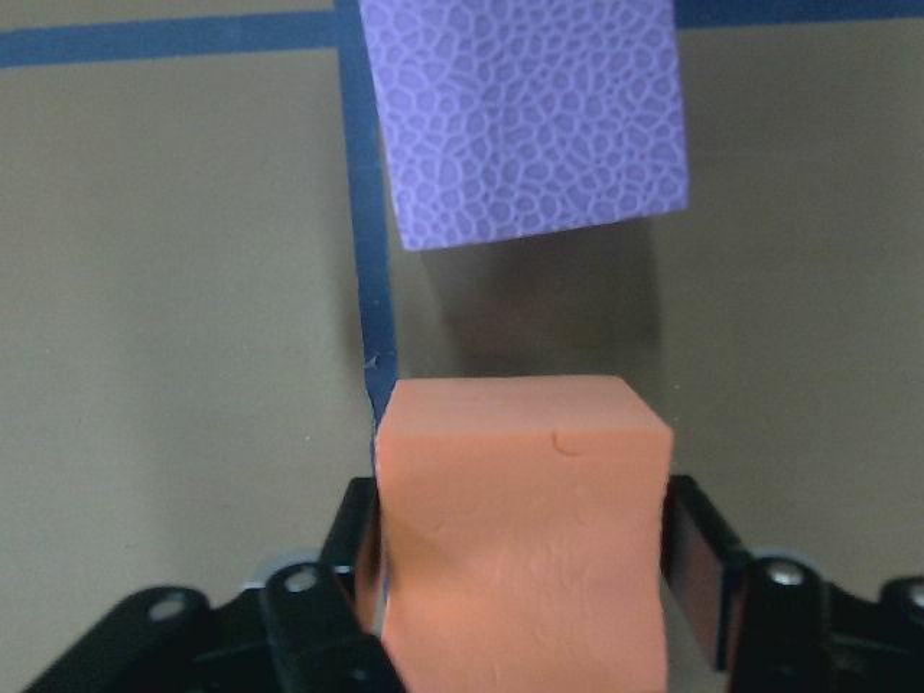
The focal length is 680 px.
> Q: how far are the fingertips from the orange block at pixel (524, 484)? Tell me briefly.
My estimate: 0.025 m.
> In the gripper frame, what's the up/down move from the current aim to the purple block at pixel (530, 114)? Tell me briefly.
It's 0.087 m up.
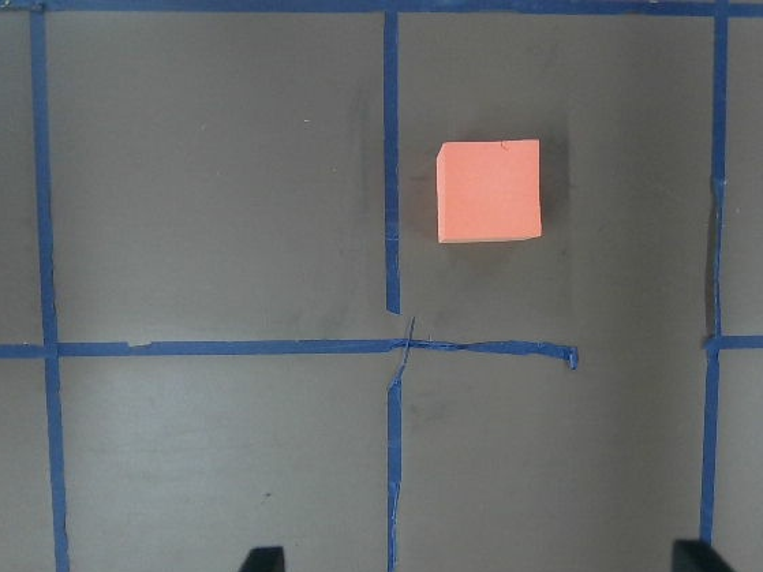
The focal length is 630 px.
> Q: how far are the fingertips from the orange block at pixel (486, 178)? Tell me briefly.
My estimate: 0.283 m.
